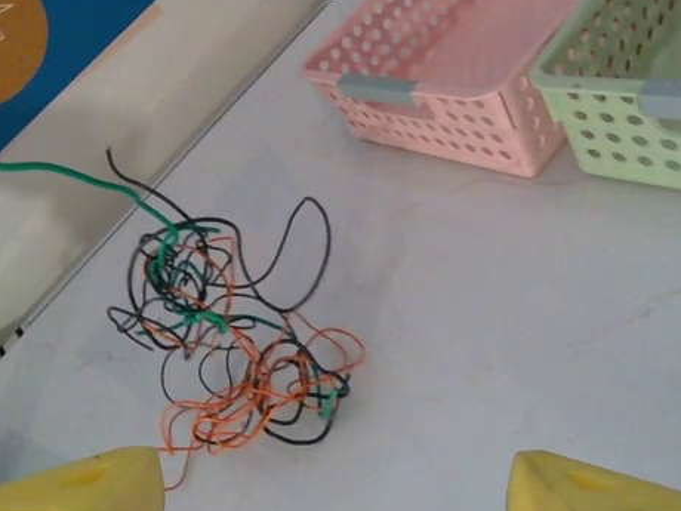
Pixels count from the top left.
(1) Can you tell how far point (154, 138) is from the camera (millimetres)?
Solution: In camera coordinates, point (154, 138) has a depth of 774 mm.
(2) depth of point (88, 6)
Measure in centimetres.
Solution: The distance between the lens and point (88, 6) is 68.2 cm.
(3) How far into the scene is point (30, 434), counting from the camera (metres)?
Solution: The distance from the camera to point (30, 434) is 0.501 m.
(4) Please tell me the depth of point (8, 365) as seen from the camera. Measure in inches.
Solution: The distance between the lens and point (8, 365) is 23.9 in.
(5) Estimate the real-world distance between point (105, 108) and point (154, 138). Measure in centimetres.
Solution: The vector from point (105, 108) to point (154, 138) has a length of 7.3 cm.
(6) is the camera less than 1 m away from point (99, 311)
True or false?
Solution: True
